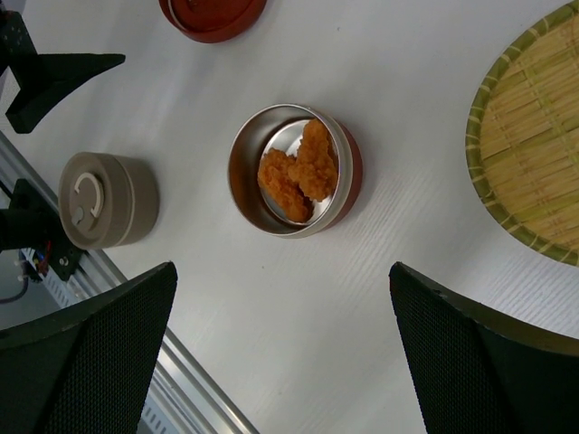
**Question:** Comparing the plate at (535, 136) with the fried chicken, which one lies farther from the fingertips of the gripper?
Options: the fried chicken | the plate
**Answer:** the plate

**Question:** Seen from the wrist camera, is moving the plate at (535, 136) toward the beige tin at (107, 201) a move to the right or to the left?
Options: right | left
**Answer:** left

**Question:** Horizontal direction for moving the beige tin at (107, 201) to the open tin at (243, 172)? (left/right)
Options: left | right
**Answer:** right

